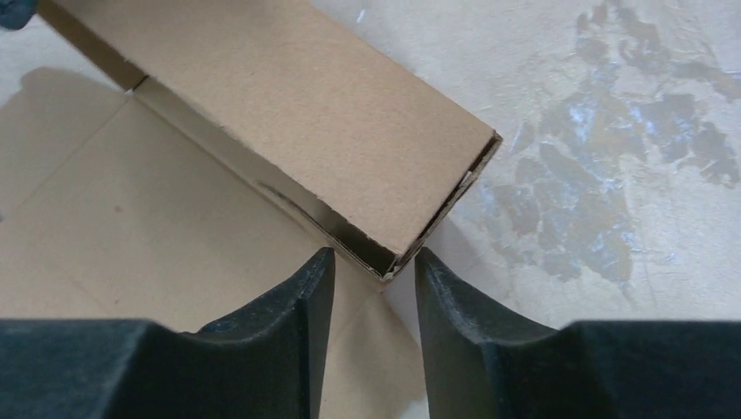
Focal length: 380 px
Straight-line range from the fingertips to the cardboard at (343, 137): 0.058 m.
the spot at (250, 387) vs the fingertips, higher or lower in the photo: Lower.
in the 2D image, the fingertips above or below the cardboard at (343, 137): Below.
